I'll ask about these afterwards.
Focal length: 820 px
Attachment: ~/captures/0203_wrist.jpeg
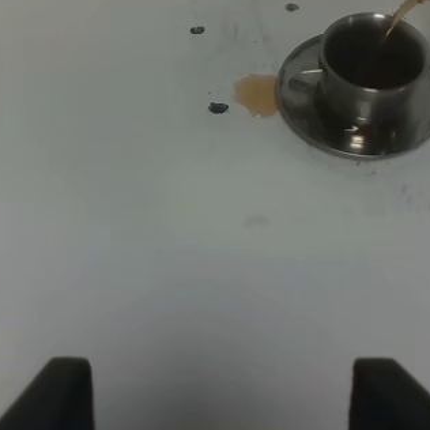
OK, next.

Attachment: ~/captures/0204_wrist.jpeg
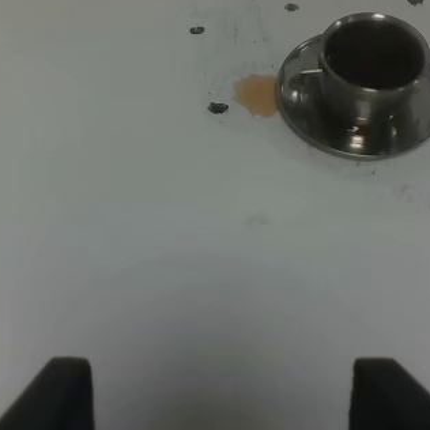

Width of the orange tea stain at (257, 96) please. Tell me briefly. The span of the orange tea stain at (257, 96) from edge to edge is 2.3 centimeters.
